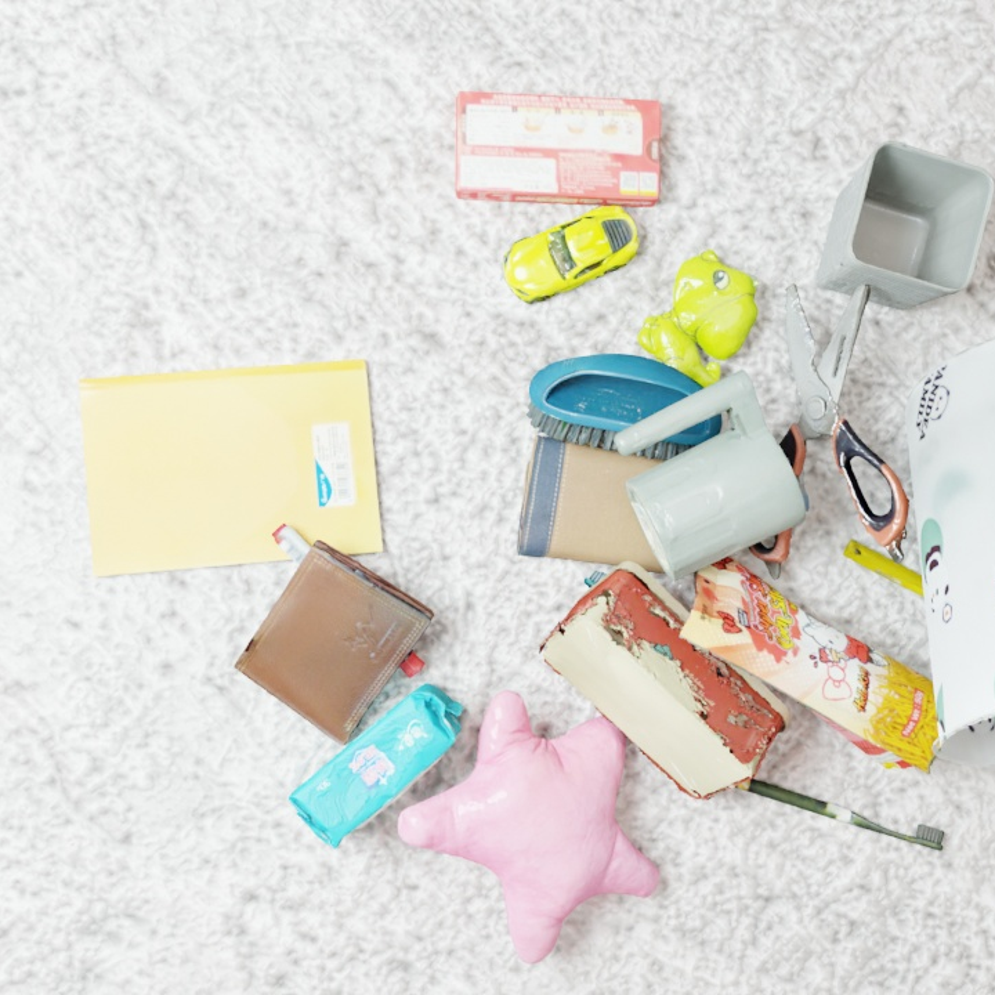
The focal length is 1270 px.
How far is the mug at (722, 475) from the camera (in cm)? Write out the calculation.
Opposite edges: (674, 403), (746, 549)
True span ≈ 11.4 cm
Span in the image = sqrt((746 - 674)^2 + (549 - 403)^2) = 163 px
Depth = focal length * true span / span in the image = 1270 * 11.4 / 163 = 88.8 cm
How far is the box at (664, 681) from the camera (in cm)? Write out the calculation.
Opposite edges: (575, 603), (756, 773)
True span ≈ 17.6 cm
Span in the image = sqrt((756 - 575)^2 + (773 - 603)^2) = 248 px
Depth = focal length * true span / span in the image = 1270 * 17.6 / 248 = 90.1 cm
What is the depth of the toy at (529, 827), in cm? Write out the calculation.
Opposite edges: (484, 713), (657, 888)
True span ≈ 17.6 cm
Span in the image = sqrt((657 - 484)^2 + (888 - 713)^2) = 246 px
Depth = focal length * true span / span in the image = 1270 * 17.6 / 246 = 90.9 cm
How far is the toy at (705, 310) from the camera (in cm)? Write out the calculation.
Opposite edges: (735, 268), (670, 366)
True span ≈ 8.8 cm
Span in the image = sqrt((735 - 670)^2 + (366 - 268)^2) = 118 px
Depth = focal length * true span / span in the image = 1270 * 8.8 / 118 = 94.7 cm
